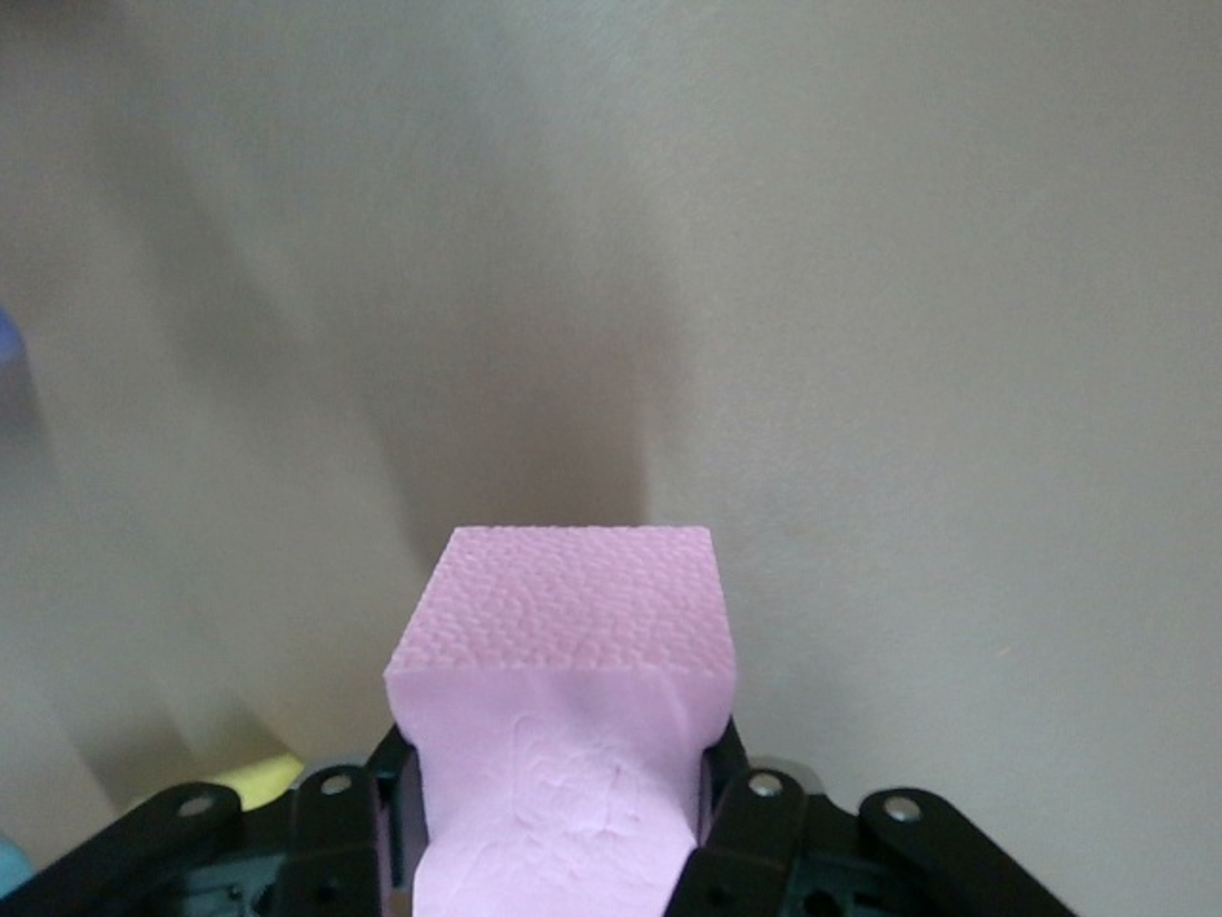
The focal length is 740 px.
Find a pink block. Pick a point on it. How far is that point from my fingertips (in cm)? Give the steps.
Where the fingertips would meet: at (570, 746), depth ≈ 16.4 cm
Pink block: at (562, 669), depth ≈ 12.2 cm
Ahead = object depth − fingertip depth = 12.2 − 16.4 = -4.2 cm
Right of the fingertips ≈ 0.1 cm
Down from the fingertips ≈ -2.9 cm
Total distance = √(ahead² + right² + down²) = √((-4.2)² + 0.1² + (-2.9)²) = 5.1 cm
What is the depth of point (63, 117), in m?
0.200
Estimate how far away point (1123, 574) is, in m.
0.235
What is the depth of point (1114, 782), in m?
0.255
